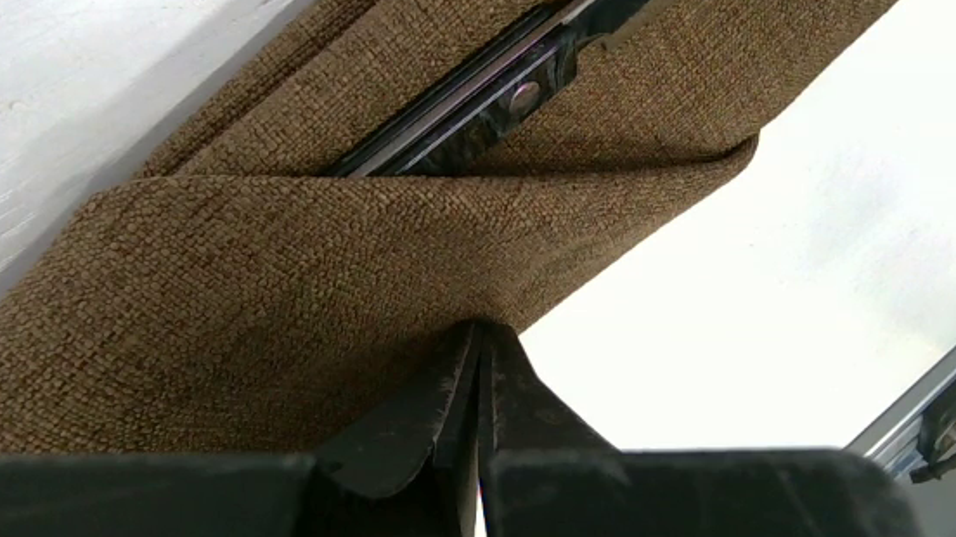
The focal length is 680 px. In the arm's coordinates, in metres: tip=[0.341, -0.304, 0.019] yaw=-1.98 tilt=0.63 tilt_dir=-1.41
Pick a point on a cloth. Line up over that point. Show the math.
Cloth: pixel (232, 300)
Where the gripper would land: (468, 316)
Error right in the picture ≈ -0.048 m
Error up in the picture ≈ 0.030 m
Picture right, in the arm's axes = (cos(yaw), sin(yaw)) = (cos(-1.98), sin(-1.98)) = (-0.398, -0.917)
Picture up, in the arm's axes = (-sin(yaw), cos(yaw)) = (0.917, -0.398)
Move = error right × picture right + error up × picture up = -0.048 × (-0.398, -0.917) + 0.030 × (0.917, -0.398) = (0.047, 0.032) m
Target = tip + move = (0.341, -0.304) + (0.047, 0.032) = (0.388, -0.272) m
Length of the move = √(0.047² + 0.032²) = 0.057 m
Lined up already (within 0.02 m)? 0.057 ≥ 0.02, so no
